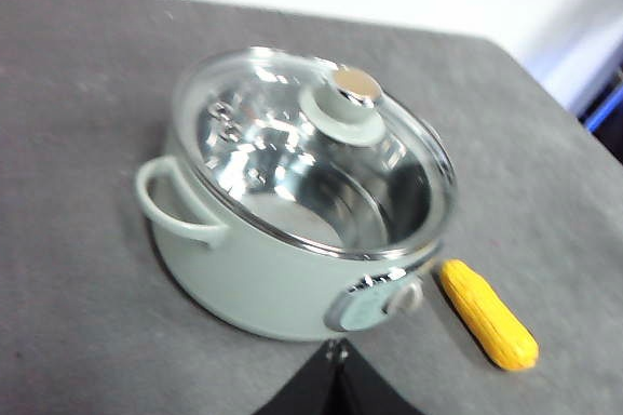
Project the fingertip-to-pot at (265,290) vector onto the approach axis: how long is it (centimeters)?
The pot at (265,290) lies ahead of the gripper tips, along the gripper axis, by 20.4 cm.
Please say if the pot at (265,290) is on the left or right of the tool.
Horizontally, the pot at (265,290) is offset from the gripper to the left.
